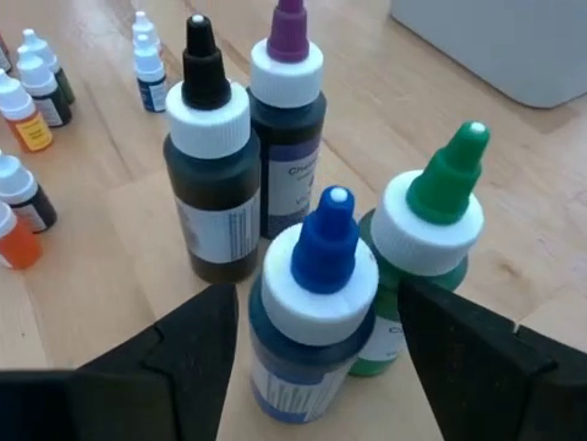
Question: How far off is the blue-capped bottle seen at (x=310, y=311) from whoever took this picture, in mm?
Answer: 88 millimeters

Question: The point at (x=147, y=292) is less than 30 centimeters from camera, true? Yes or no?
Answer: Yes

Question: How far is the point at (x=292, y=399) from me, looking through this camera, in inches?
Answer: 5.1 inches

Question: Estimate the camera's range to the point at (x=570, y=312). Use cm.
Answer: 20.6 centimeters

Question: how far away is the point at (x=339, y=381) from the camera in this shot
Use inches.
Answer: 4.9 inches

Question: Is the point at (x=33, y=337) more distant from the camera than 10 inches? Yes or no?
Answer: No

